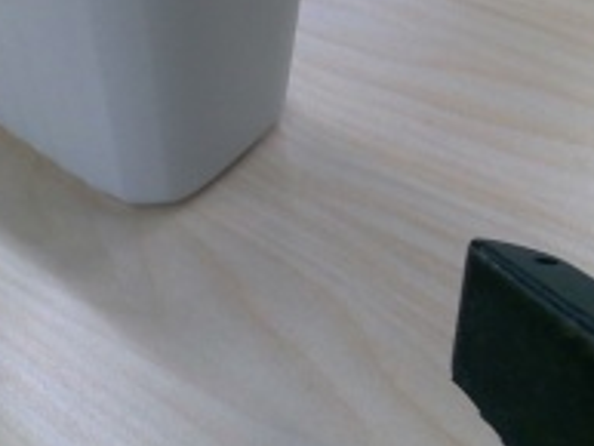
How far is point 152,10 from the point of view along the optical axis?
13.1cm

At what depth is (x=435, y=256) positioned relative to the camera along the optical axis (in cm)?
18.0

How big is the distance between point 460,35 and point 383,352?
13.1 cm

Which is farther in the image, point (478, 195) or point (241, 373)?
point (478, 195)

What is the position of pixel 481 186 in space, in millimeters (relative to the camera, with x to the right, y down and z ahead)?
(49, -10, 198)

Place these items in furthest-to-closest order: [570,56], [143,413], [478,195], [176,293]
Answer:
[570,56]
[478,195]
[176,293]
[143,413]

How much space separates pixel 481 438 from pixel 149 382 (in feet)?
0.235

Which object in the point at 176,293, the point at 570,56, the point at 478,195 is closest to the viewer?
the point at 176,293

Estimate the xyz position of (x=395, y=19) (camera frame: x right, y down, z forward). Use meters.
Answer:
(0.033, -0.071, 0.248)

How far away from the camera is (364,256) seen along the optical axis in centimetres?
17.8

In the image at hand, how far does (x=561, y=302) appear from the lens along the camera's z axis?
0.084 m

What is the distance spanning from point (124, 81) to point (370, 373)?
8.5 centimetres

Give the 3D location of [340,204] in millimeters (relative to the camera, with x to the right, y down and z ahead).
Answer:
(11, -5, 188)

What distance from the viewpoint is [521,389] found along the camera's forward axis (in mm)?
89

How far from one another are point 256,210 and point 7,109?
7.7cm

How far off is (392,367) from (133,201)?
0.254 feet

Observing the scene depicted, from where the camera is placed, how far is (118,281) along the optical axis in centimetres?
16.4

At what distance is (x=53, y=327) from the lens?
15.4 cm

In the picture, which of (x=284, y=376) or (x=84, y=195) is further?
(x=84, y=195)

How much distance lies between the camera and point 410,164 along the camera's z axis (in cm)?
20.1

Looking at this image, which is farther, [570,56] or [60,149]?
[570,56]

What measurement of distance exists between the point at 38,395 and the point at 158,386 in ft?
0.090

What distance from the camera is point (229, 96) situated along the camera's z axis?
0.168m
